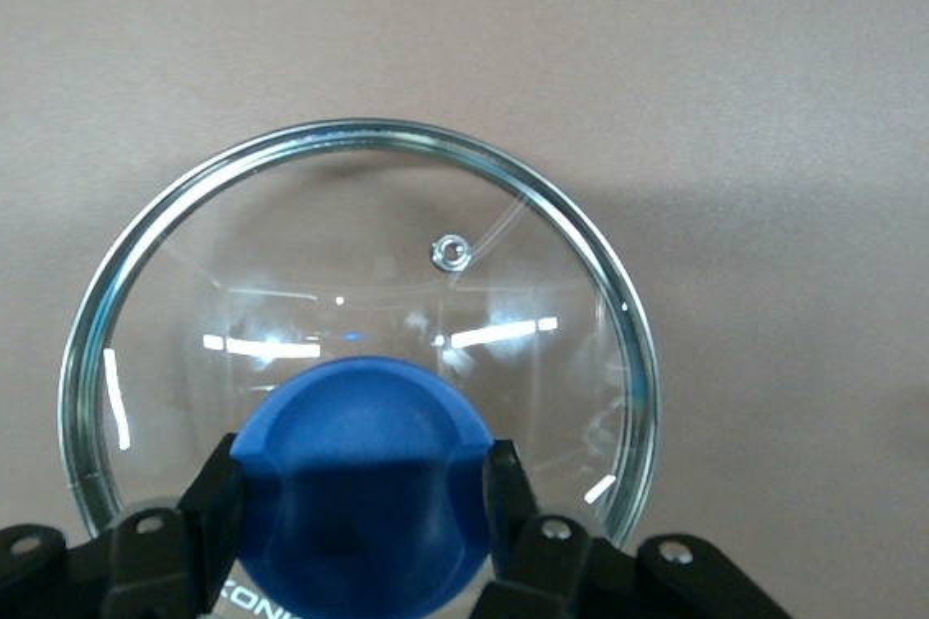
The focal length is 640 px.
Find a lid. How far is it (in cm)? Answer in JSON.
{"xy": [322, 243], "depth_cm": 22.3}
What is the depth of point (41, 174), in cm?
23.1
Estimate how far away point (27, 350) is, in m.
0.237
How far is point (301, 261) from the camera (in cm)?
22.4
